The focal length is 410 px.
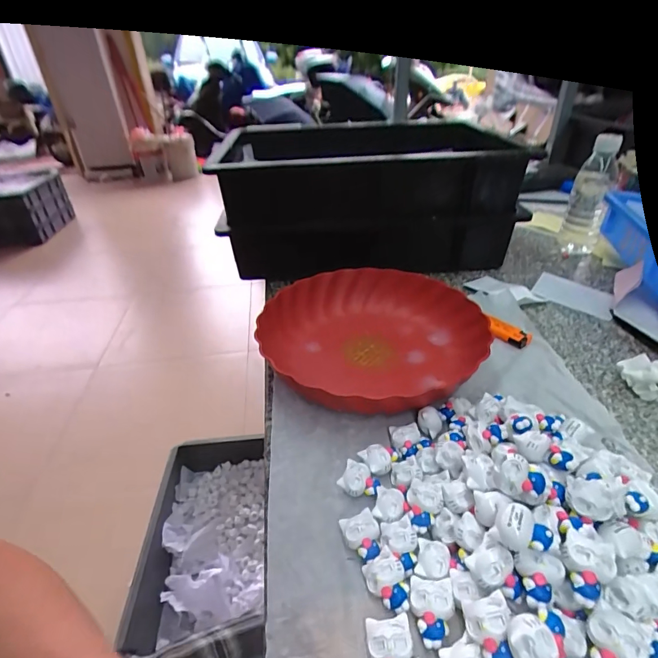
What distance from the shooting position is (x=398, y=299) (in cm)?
54.9

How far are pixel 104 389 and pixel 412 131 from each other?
1.422 metres

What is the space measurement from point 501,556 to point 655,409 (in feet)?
0.867

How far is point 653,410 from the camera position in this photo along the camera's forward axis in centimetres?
39.1

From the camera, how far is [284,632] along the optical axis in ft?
0.822

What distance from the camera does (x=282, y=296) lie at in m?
0.496

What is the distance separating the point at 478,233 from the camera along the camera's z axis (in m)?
0.597

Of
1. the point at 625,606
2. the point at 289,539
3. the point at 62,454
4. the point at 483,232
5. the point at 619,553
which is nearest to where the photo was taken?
the point at 625,606

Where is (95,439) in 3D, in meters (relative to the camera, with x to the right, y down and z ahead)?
(-0.768, 0.362, 1.341)

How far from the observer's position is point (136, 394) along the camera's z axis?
5.183ft

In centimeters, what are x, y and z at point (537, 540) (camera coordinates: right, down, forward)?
(11.9, 12.1, 23.3)

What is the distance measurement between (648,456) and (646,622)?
0.182 m

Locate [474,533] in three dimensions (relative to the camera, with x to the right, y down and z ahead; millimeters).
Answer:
(93, 131, 261)

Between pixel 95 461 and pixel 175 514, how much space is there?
445mm

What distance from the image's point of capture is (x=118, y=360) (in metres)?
1.620

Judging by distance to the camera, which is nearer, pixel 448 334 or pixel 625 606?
pixel 625 606

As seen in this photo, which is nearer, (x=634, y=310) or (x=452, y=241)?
(x=634, y=310)

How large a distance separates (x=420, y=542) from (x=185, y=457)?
0.919 meters

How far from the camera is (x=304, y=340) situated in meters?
0.497

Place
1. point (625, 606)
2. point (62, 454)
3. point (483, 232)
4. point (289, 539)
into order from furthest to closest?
point (62, 454) → point (483, 232) → point (289, 539) → point (625, 606)

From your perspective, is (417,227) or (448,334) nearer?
(448,334)

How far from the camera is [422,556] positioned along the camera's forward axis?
0.897 ft

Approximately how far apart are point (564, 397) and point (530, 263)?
0.331 meters
